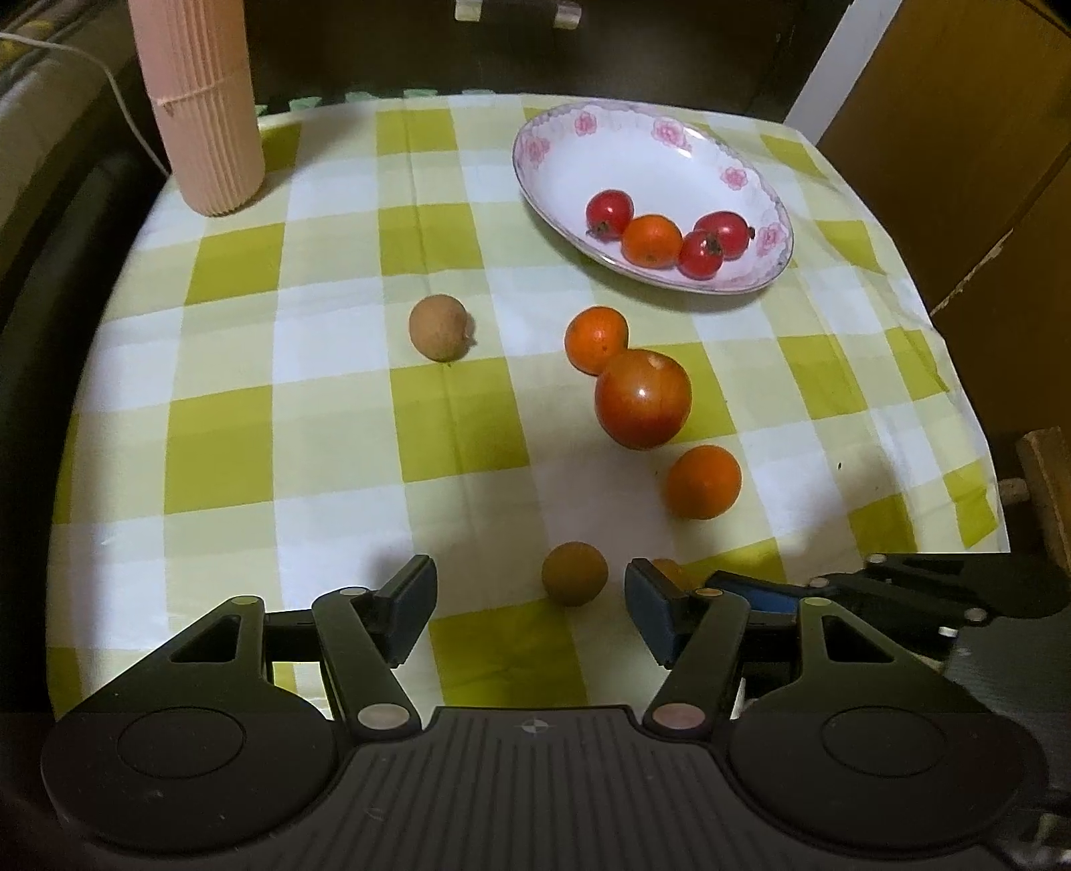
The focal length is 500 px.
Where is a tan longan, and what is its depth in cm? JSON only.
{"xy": [439, 329], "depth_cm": 21.2}
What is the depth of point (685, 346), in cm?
26.1
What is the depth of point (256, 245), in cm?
23.4
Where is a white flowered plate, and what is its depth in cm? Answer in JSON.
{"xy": [749, 178], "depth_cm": 29.2}
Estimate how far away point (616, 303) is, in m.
0.263
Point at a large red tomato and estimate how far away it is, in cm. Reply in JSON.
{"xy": [642, 398], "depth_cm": 20.3}
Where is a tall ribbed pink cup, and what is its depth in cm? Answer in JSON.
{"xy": [200, 108], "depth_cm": 16.4}
